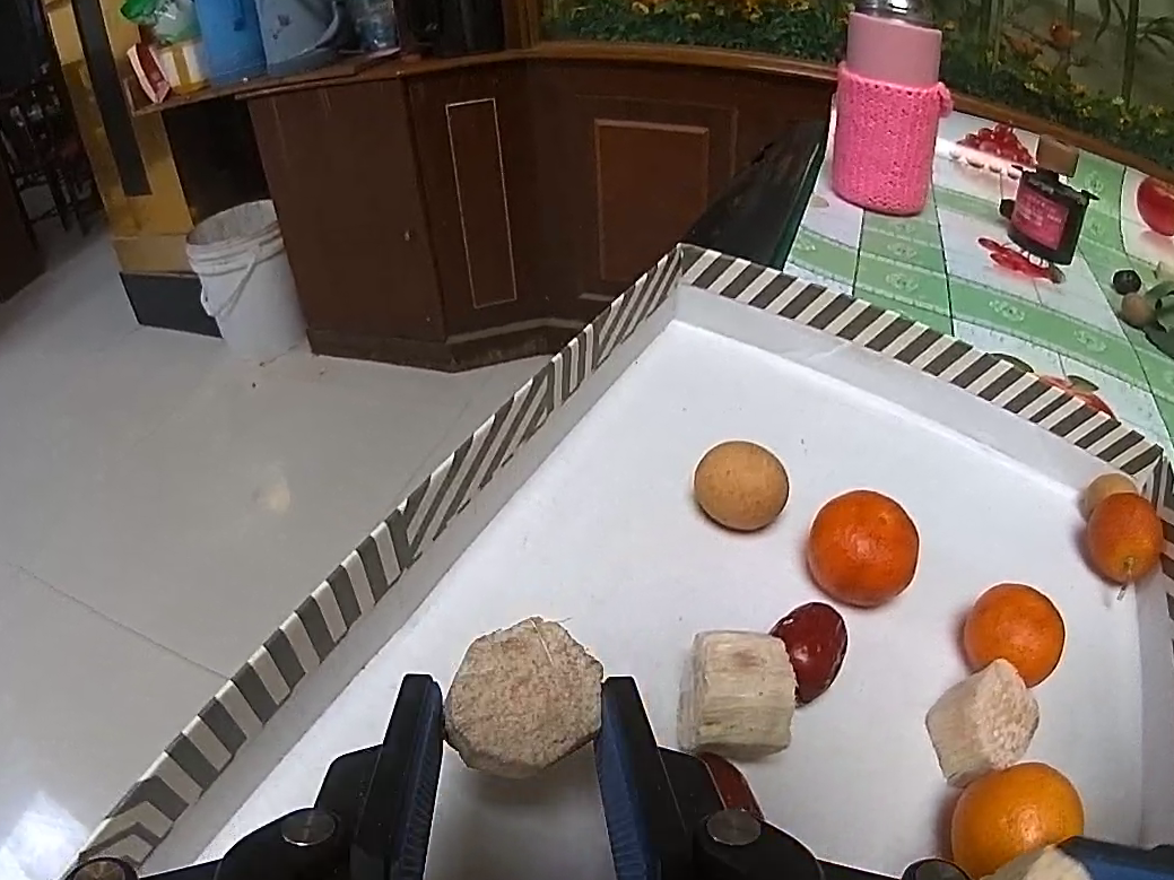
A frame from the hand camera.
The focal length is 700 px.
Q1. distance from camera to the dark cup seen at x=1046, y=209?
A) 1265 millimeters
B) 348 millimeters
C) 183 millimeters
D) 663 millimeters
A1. B)

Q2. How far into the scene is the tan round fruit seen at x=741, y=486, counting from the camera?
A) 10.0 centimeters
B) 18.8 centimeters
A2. B)

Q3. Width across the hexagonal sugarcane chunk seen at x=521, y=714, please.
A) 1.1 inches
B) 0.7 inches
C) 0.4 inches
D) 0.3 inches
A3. A)

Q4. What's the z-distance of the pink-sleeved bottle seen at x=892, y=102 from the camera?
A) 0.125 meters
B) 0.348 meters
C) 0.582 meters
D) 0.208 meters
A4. B)

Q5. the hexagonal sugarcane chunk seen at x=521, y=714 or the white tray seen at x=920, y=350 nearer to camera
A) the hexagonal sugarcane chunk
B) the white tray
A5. A)

